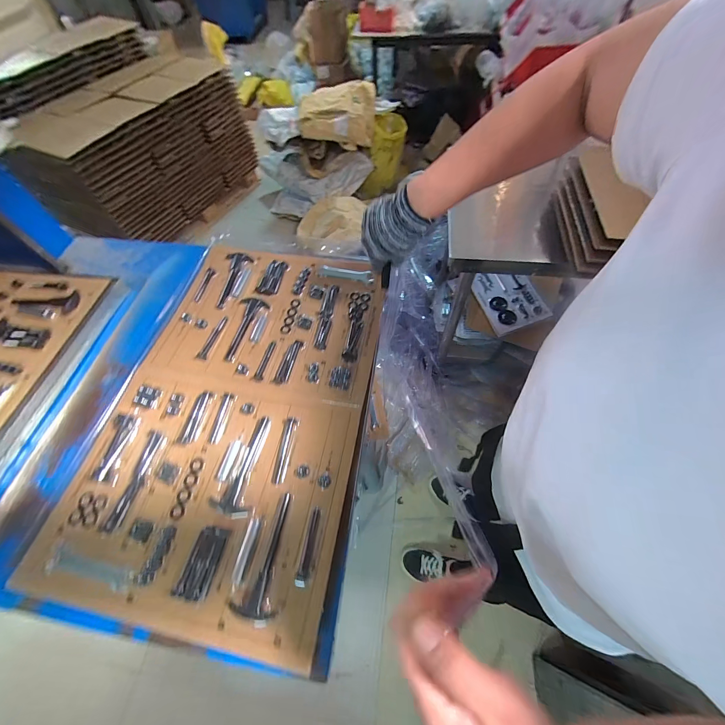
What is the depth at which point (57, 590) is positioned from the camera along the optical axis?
0.383m

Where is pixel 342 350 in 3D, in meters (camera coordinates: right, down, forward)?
(-0.035, -0.021, 0.528)

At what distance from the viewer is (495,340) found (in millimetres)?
1383

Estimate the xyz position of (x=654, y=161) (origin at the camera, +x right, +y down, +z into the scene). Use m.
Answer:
(0.221, -0.152, 0.231)

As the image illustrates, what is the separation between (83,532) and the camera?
1.352 feet

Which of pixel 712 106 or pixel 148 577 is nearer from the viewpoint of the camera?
pixel 712 106

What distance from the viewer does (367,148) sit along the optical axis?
2.223 metres

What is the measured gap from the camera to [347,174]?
7.410 ft

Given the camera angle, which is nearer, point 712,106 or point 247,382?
point 712,106

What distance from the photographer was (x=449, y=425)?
4.642 feet

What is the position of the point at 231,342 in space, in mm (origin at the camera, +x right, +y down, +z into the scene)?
(-235, -37, 546)

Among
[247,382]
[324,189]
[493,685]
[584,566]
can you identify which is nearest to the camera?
[493,685]

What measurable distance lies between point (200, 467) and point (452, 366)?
48.77 inches

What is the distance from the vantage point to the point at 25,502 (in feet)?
1.492

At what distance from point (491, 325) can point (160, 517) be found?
50.72 inches

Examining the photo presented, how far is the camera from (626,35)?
0.911 feet

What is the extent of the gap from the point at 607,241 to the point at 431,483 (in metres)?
1.058

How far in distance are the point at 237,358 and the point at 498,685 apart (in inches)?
19.75

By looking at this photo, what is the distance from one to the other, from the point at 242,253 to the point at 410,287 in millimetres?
1085

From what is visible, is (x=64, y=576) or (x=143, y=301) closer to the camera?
(x=64, y=576)

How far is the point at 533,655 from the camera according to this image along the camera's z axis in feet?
3.320

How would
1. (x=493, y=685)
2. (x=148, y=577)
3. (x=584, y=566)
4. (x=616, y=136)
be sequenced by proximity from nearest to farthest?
(x=493, y=685) → (x=584, y=566) → (x=616, y=136) → (x=148, y=577)

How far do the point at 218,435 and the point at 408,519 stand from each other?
1.050m
